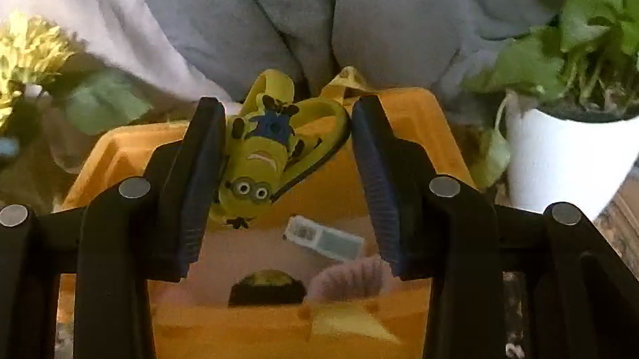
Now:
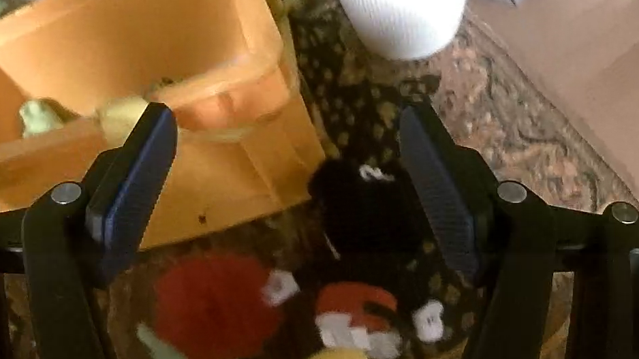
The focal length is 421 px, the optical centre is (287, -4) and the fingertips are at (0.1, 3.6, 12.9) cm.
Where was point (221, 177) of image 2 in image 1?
[367, 334]
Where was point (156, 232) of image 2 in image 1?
out of view
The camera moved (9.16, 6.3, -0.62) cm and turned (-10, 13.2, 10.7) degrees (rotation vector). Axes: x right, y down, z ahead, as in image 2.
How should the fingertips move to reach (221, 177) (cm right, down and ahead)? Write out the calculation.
In image 1: (367, 334)
Lens distortion: too large to triangulate
Depth ≈ 25.5 cm
Right of the camera ≈ -4.4 cm
Down from the camera ≈ 11.8 cm
From the fingertips = (right, down, depth) - fingertips = (-4.4, 11.8, 25.5) - (0.1, 3.6, 12.9) = (-4.5, 8.2, 12.6) cm
Between the fingers? no
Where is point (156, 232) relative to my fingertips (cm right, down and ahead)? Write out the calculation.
In image 1: out of view, so can't triangulate
Depth ≈ 26.9 cm
Right of the camera ≈ -9.9 cm
Down from the camera ≈ 17.7 cm
From the fingertips = (right, down, depth) - fingertips = (-9.9, 17.7, 26.9) - (0.1, 3.6, 12.9) = (-10.0, 14.1, 14.0) cm
Between the fingers? no
